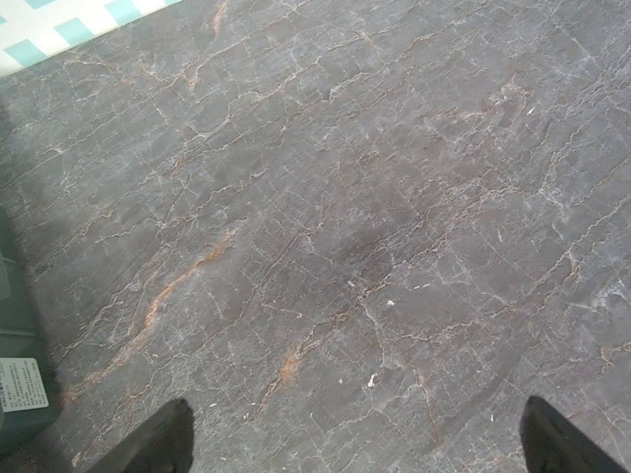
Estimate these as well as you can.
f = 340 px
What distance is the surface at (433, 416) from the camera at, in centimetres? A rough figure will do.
The depth is 20 cm.

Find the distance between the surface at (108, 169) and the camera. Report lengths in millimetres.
It's about 326 mm away.

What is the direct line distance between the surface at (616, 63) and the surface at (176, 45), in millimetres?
I get 394 mm.

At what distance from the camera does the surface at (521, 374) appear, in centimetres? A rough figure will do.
Its depth is about 19 cm.

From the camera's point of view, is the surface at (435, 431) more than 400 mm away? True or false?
False

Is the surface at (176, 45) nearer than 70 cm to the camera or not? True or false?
True

